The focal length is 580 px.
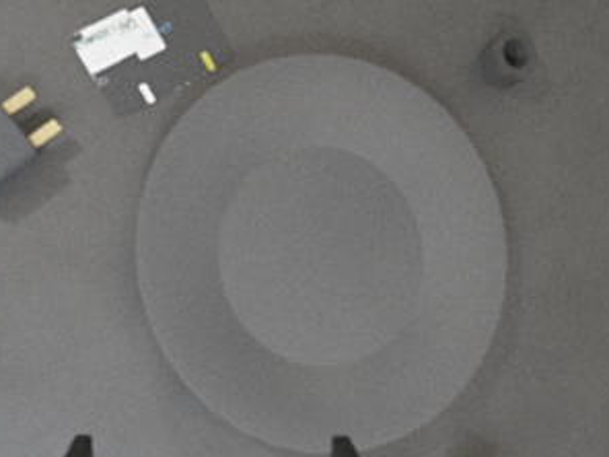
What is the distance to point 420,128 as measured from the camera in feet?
1.351

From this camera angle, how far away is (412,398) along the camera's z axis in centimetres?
37.6

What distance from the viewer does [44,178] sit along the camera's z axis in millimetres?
327

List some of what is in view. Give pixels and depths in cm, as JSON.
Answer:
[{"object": "nut", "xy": [515, 54], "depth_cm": 46.2}, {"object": "card", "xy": [153, 48], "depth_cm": 36.6}, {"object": "plate", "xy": [321, 252], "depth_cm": 38.1}]

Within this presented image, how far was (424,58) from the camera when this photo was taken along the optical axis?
0.440 m

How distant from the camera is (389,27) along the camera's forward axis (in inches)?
17.07

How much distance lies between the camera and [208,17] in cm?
38.3

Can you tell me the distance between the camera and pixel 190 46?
0.375 meters
